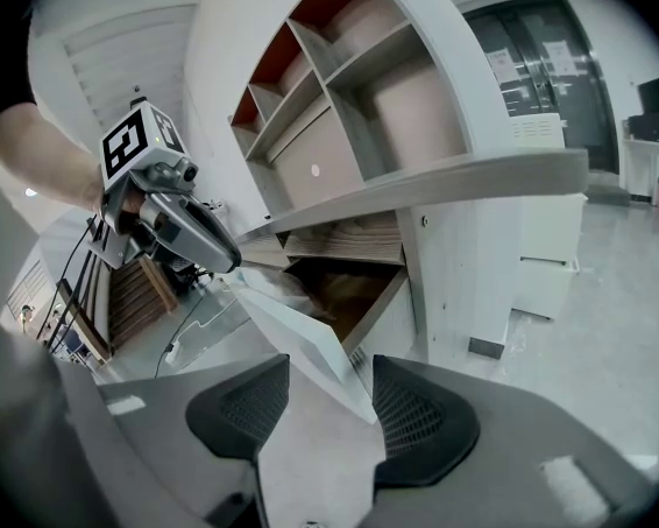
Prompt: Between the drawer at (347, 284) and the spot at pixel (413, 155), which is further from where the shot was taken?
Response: Of the two, the spot at pixel (413, 155) and the drawer at (347, 284), the farther is the spot at pixel (413, 155).

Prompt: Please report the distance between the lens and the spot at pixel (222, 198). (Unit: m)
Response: Measured from the camera, the spot at pixel (222, 198) is 1.872 meters away.

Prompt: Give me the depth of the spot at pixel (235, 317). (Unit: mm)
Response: The spot at pixel (235, 317) sits 1022 millimeters from the camera.

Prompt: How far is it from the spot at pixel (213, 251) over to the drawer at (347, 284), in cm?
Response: Going straight from the spot at pixel (213, 251) to the drawer at (347, 284) covers 18.4 centimeters.

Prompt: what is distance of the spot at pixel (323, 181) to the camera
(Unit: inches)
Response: From the viewpoint of this photo, the spot at pixel (323, 181) is 27.2 inches away.

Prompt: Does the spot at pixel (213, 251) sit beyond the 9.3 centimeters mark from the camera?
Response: yes

